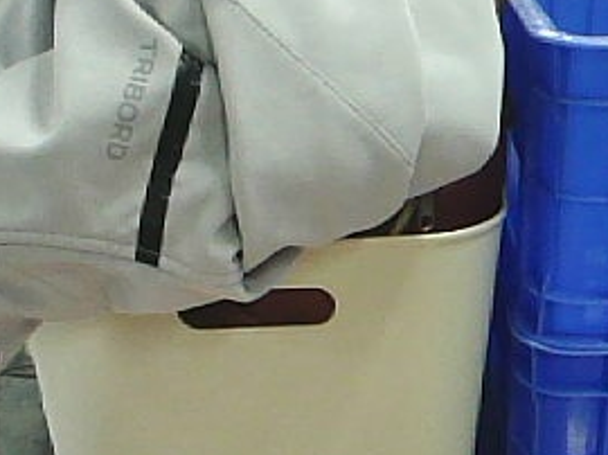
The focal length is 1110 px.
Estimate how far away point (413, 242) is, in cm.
54.1
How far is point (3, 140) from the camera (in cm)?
42.7
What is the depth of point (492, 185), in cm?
57.3
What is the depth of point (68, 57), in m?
0.43
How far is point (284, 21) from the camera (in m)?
0.42
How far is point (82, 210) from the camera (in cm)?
42.5
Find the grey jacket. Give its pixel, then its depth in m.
(233, 41), 0.411 m
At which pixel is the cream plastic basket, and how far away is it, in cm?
(354, 440), 58.6 cm
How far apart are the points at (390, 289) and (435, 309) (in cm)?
2.6
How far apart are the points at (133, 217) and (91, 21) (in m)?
0.08
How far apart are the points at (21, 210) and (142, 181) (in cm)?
4.9
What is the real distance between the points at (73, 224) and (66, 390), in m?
0.16
